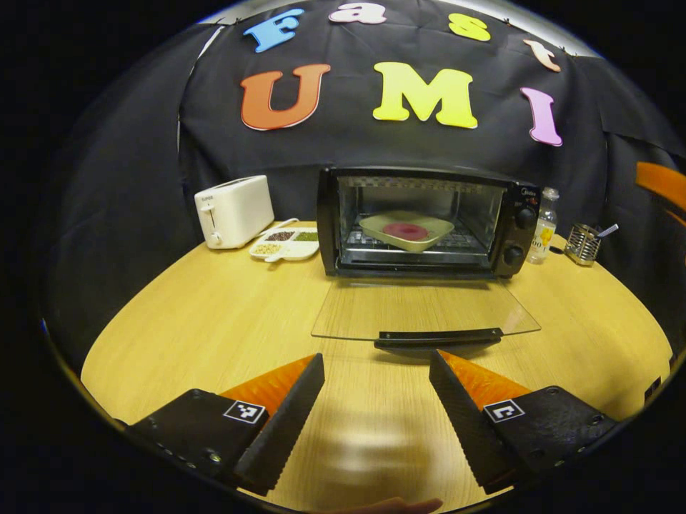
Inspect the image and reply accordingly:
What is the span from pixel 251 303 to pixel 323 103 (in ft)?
2.31

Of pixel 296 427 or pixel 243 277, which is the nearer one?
pixel 296 427

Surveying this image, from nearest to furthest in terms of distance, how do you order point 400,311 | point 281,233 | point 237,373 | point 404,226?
point 237,373, point 400,311, point 404,226, point 281,233

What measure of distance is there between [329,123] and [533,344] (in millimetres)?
813

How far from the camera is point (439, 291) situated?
32.7cm

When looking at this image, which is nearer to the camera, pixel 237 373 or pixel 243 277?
pixel 237 373

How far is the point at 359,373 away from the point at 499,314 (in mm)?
217

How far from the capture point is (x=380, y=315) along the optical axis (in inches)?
11.50

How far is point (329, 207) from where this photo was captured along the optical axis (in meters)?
0.31

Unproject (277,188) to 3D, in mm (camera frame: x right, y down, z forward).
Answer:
(-232, -264, 736)

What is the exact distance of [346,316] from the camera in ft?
0.97

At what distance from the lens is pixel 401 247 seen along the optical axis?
35.8cm

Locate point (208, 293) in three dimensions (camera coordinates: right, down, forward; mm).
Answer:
(-247, 72, 357)

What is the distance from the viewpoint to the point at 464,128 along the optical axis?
565 millimetres

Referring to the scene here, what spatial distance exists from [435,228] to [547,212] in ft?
0.87

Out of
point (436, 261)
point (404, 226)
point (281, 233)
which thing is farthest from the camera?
point (281, 233)

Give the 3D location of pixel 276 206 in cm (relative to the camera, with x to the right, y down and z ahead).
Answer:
(-23.7, -19.9, 76.6)

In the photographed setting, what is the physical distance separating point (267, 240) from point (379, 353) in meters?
0.40

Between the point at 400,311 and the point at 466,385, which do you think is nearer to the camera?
the point at 466,385

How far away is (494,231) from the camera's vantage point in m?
0.29

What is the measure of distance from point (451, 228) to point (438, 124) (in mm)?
492

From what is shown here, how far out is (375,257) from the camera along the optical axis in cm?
36.0

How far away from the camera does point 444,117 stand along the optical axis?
56.3cm
